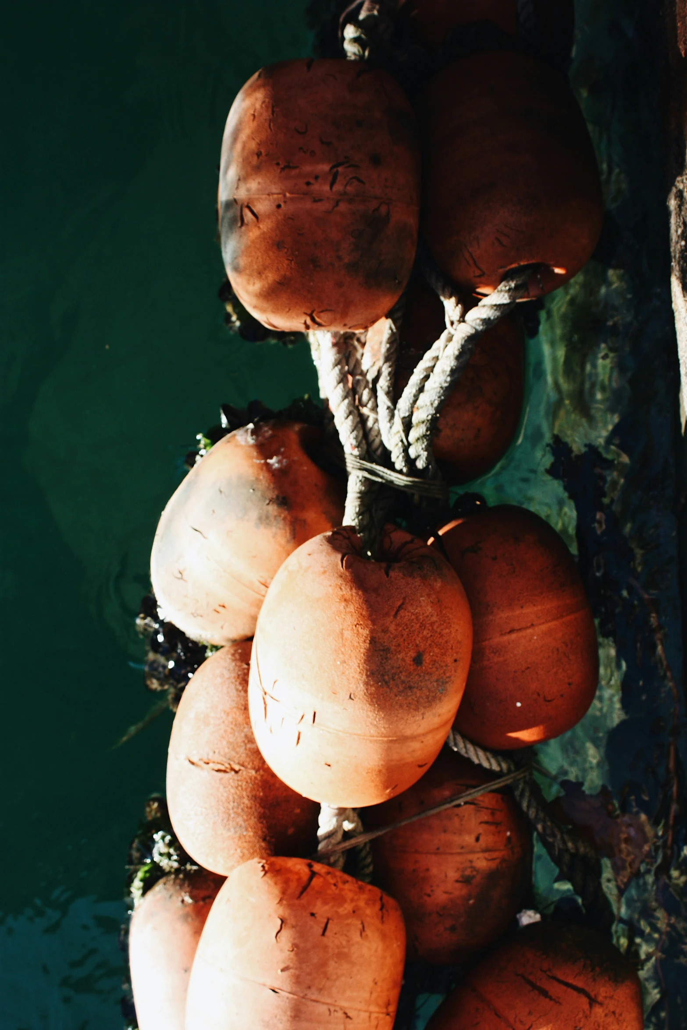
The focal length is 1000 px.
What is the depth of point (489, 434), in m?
1.199
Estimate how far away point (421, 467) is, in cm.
112.7
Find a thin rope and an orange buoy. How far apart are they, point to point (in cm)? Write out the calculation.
Thin rope: at (436, 810), depth ≈ 114.6 cm
Orange buoy: at (357, 666), depth ≈ 97.1 cm
Offset across the image ≈ 21.2 cm
Depth offset = 114.6 − 97.1 = 17.5 cm
Total distance = √(offset across the image² + depth offset²) = √(21.2² + 17.5²) = 27.5 cm
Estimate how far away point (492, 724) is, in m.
1.121
